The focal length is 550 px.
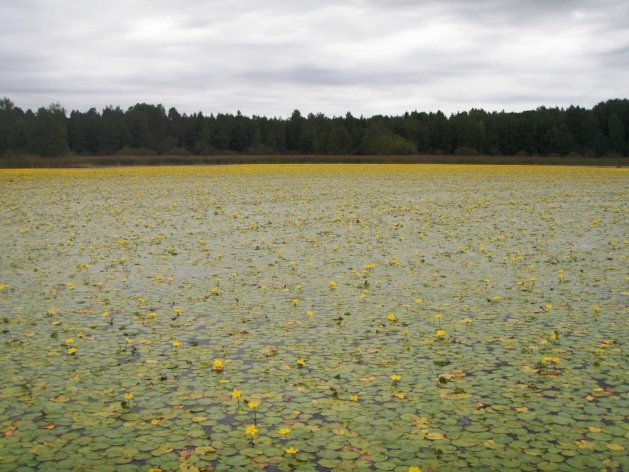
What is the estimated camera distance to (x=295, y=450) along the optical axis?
3.30 metres

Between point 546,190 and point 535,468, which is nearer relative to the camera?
point 535,468

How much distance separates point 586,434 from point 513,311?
2.72 m

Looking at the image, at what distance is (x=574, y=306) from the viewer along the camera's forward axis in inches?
249

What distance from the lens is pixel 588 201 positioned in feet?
62.5

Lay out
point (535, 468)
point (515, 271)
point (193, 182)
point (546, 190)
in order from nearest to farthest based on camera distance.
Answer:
point (535, 468) → point (515, 271) → point (546, 190) → point (193, 182)

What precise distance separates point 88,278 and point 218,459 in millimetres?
5399

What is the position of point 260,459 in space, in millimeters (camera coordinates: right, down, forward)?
(-322, 1322, 3275)

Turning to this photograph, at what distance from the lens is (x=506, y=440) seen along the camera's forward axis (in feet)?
11.3

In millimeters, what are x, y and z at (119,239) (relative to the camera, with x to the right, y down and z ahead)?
(-3974, 81, 11273)

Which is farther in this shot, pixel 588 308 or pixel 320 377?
pixel 588 308

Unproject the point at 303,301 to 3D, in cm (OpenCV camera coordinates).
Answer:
(-13, 79, 669)

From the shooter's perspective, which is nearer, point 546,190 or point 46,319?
point 46,319

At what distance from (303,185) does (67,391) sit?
22.7 meters

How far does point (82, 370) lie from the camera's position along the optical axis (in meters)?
4.60

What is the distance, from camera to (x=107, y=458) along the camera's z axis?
3305 millimetres

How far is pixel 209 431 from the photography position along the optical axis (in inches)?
142

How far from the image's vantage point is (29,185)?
2661 cm

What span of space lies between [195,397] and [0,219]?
12.8 meters

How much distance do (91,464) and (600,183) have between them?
97.4 feet

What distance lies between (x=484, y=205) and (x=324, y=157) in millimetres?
41181

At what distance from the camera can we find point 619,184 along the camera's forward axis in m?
27.8

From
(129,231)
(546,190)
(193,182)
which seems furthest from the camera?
(193,182)
